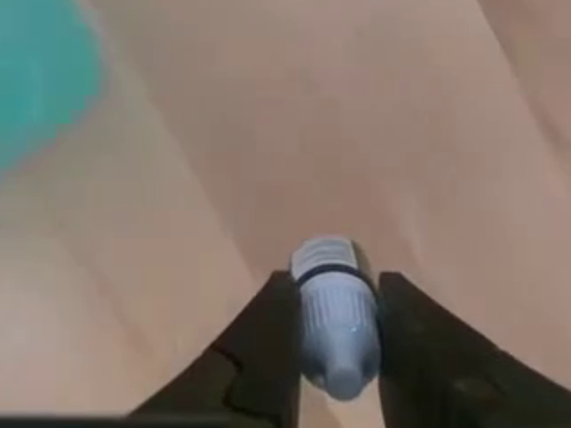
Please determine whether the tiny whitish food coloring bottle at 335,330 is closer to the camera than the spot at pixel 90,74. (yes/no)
Yes.
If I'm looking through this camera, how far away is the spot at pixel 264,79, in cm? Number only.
16.8
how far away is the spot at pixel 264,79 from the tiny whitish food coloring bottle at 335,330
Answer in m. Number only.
0.093
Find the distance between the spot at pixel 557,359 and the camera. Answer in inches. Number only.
6.7
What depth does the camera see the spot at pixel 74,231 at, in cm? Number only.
19.3
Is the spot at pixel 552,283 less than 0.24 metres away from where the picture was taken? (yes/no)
Yes.
